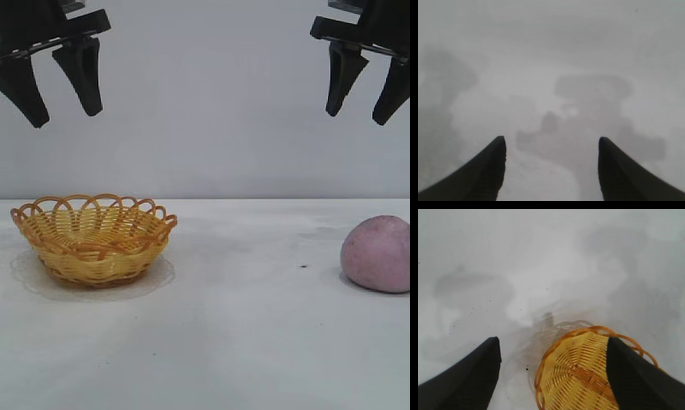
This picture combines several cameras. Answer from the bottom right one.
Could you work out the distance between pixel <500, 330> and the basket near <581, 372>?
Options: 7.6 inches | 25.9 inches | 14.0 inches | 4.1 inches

4.1 inches

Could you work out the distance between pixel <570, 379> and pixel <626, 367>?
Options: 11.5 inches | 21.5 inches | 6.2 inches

6.2 inches

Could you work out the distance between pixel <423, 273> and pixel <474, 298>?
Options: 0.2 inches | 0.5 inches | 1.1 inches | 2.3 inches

2.3 inches

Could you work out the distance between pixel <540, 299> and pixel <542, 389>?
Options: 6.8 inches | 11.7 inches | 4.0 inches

4.0 inches

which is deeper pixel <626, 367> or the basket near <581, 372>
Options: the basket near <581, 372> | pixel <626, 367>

the basket near <581, 372>

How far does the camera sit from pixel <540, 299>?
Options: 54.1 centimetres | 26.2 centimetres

26.2 centimetres

